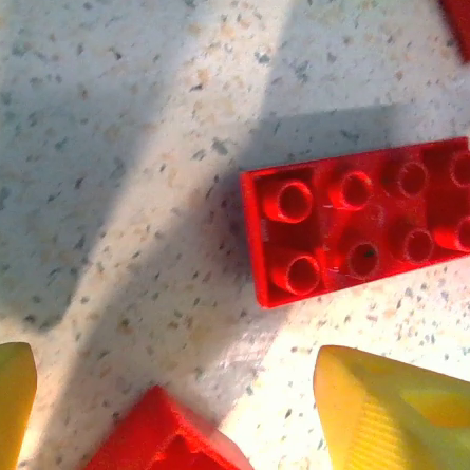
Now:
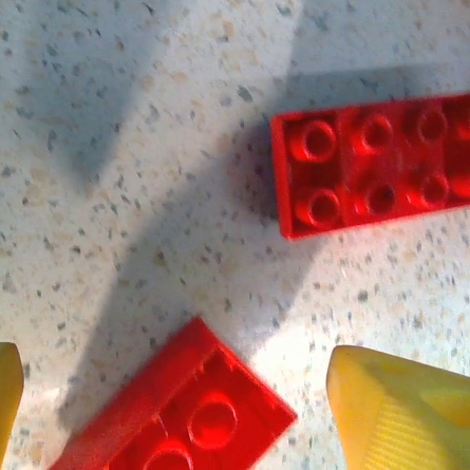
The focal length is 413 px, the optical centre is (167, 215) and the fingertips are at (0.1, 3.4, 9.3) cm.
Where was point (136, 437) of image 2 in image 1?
out of view
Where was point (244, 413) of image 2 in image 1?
out of view
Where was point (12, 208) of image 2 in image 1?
out of view
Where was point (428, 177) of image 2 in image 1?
[411, 233]
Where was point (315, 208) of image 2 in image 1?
[292, 274]
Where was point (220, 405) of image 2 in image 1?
out of view
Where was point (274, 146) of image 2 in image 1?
[246, 206]
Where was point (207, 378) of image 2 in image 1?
[168, 461]
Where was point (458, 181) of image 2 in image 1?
[442, 234]
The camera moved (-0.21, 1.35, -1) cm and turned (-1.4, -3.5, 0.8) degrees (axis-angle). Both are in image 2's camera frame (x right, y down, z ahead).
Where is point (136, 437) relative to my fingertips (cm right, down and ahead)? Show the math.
Same point in image 1: out of view, so can't triangulate
Depth ≈ 10.4 cm
Right of the camera = (x - centre x) * depth / focal length = (136 - 167) * 10.4 / 413 = -0.8 cm
Down from the camera = (y - centre y) * depth / focal length = (437 - 215) * 10.4 / 413 = 5.6 cm
From the fingertips = (right, down, depth) - fingertips = (-0.8, 5.6, 10.4) - (0.1, 3.4, 9.3) = (-0.9, 2.2, 1.1) cm
Between the fingers? no
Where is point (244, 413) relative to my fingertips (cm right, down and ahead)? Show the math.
Same point in image 1: out of view, so can't triangulate
Depth ≈ 11.0 cm
Right of the camera = (x - centre x) * depth / focal length = (244 - 167) * 11.0 / 413 = 2.1 cm
Down from the camera = (y - centre y) * depth / focal length = (413 - 215) * 11.0 / 413 = 5.3 cm
From the fingertips = (right, down, depth) - fingertips = (2.1, 5.3, 11.0) - (0.1, 3.4, 9.3) = (2.0, 1.9, 1.7) cm
Between the fingers? no
